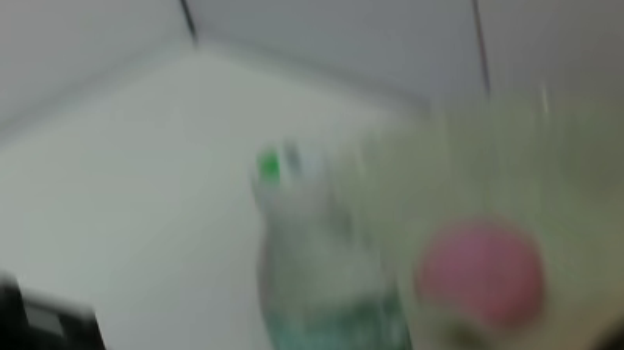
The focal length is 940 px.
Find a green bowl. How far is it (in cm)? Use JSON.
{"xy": [554, 172], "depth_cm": 57.2}
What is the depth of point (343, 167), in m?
0.585
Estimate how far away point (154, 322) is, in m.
0.588
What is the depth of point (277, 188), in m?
0.352
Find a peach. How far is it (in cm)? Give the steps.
Location: (477, 269)
Opposite edges: (431, 245), (544, 299)
Size in the image = √((544 − 431)² + (299 − 245)²) = 125 px
True size ≈ 6.3 cm
Depth = focal length × true size / size in the image = 940 × 6.3 / 125 = 47.4 cm
